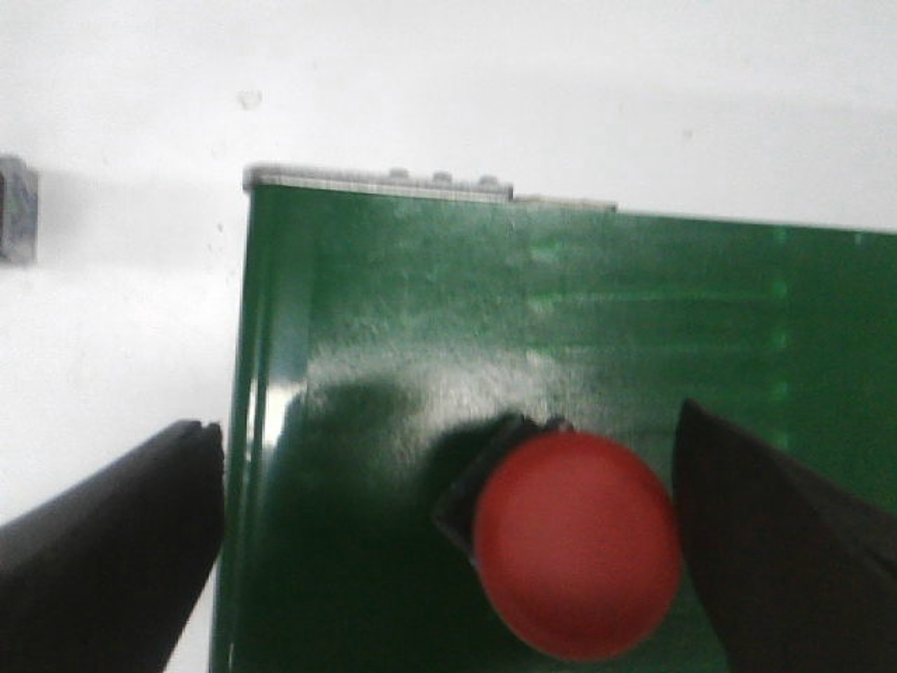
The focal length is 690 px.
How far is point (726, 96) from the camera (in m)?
0.29
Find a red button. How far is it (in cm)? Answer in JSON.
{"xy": [575, 525], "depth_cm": 11.6}
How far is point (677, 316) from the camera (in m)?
0.21
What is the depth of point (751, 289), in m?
0.21
